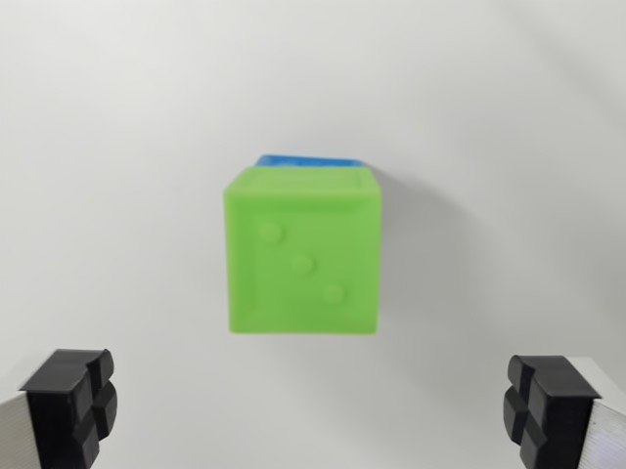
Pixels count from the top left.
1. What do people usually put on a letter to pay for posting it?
A postage stamp
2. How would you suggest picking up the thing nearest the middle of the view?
Grip it gently by two opposite sides and lift it straight up, without bumping what's behind it.
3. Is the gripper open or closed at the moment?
It's open.
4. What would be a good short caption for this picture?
Green cube hiding a blue object
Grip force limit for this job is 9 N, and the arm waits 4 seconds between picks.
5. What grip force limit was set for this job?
9 N
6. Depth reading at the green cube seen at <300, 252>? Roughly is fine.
0.17 meters
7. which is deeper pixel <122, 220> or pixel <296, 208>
pixel <122, 220>
